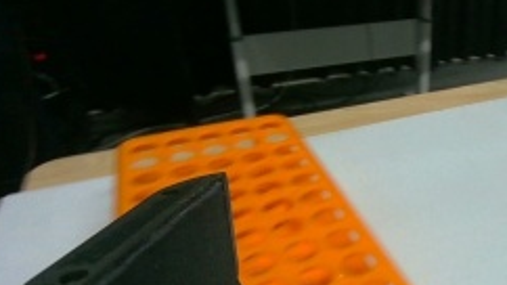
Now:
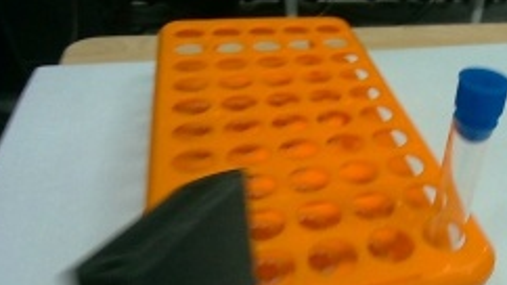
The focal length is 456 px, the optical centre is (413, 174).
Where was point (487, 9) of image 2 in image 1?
[433, 72]
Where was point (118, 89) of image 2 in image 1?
[81, 206]
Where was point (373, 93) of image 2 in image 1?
[314, 177]
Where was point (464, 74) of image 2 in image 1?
moved
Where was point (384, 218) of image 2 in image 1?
out of view
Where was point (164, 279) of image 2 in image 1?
on the gripper
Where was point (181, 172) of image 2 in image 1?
hidden
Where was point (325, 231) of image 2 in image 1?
out of view
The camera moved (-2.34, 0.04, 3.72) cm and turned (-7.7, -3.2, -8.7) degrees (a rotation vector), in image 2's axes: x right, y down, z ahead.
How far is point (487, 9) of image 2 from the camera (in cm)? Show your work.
Match in image 1: (433, 72)
Lens distortion: small
Without the rotation = (433, 72) rotated by (7.7, 3.2, 8.7) degrees = (481, 11)
Parallax in x = 481 − 487 = -6 px, too small to triangulate
Depth by eye ≈ 237.1 cm
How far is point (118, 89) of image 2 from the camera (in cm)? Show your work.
Match in image 1: (81, 206)
Lens distortion: small
Without the rotation = (81, 206) rotated by (7.7, 3.2, 8.7) degrees = (120, 98)
Parallax in y = 98 − 89 = 9 px, too small to triangulate
Depth by eye ≈ 31.7 cm
